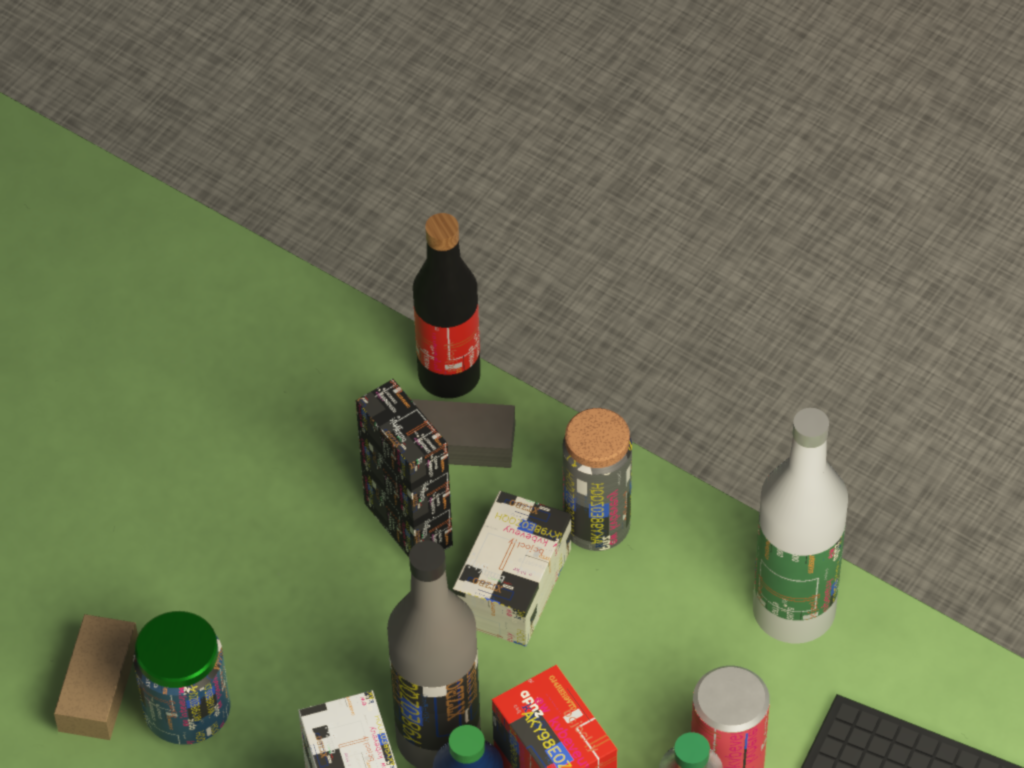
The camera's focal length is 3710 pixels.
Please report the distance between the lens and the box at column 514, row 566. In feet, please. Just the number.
11.0
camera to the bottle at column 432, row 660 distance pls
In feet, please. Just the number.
10.3
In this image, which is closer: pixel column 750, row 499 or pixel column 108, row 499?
pixel column 108, row 499
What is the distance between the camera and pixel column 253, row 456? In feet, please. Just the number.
11.4
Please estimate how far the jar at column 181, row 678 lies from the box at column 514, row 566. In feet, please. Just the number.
1.1
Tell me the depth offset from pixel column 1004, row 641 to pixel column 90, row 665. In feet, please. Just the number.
-3.1
